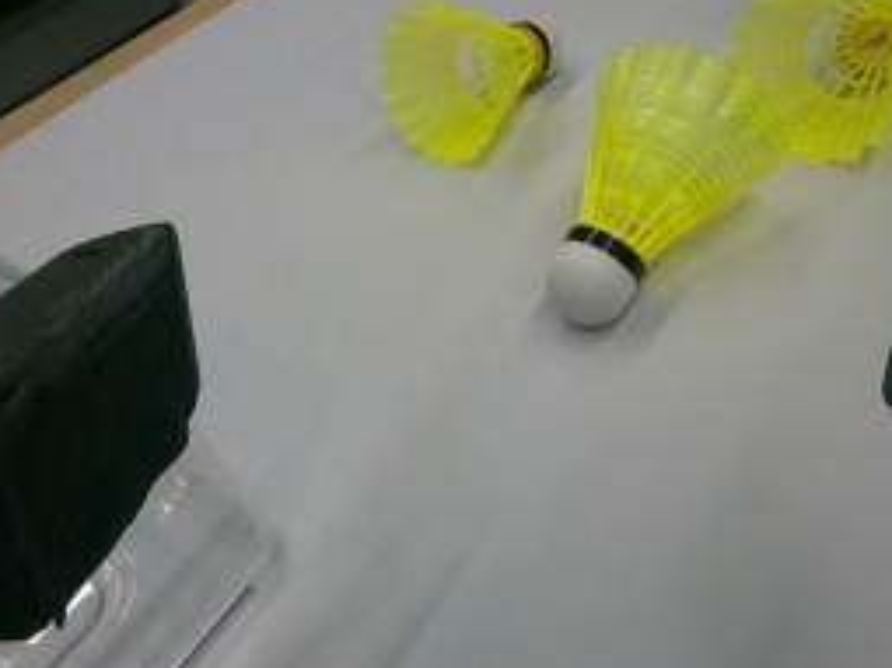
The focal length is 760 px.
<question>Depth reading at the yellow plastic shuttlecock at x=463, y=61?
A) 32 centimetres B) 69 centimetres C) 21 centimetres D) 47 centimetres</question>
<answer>A) 32 centimetres</answer>
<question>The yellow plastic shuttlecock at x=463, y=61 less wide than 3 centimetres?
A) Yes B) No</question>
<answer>B) No</answer>
